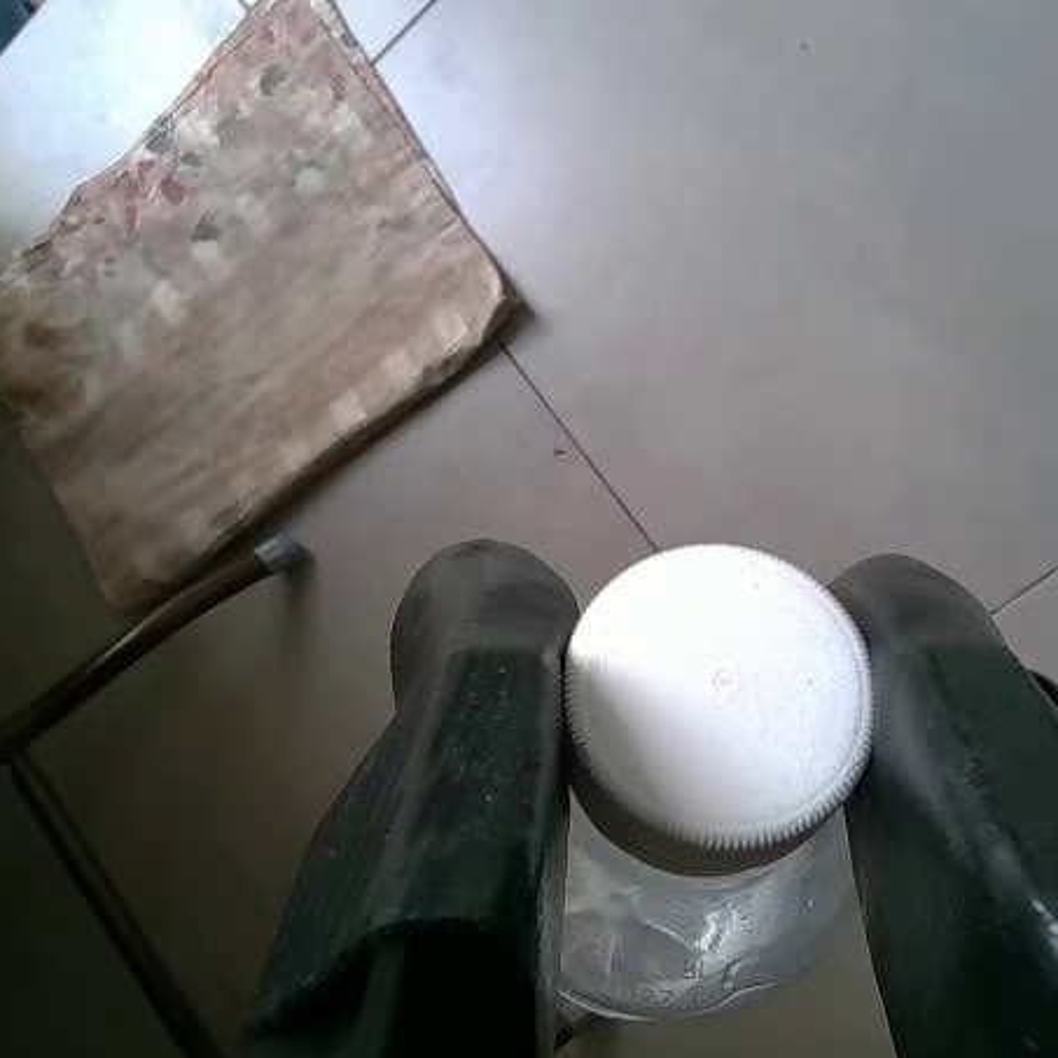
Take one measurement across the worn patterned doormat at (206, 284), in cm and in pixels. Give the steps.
Actual size ≈ 29.5 cm
Endpoints: (115, 164), (337, 456)
Apparent size = √((337 − 115)² + (456 − 164)²) = 367 px
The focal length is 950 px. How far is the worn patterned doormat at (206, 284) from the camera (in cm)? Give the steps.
Distance from the camera = focal length × actual size / apparent size = 950 × 29.5 / 367 = 76.4 cm
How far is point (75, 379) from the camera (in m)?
0.761
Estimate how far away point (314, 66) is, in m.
0.694
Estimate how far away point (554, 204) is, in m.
0.670
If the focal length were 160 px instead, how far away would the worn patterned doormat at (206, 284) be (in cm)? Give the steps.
Distance from the camera = focal length × actual size / apparent size = 160 × 29.5 / 367 = 12.9 cm
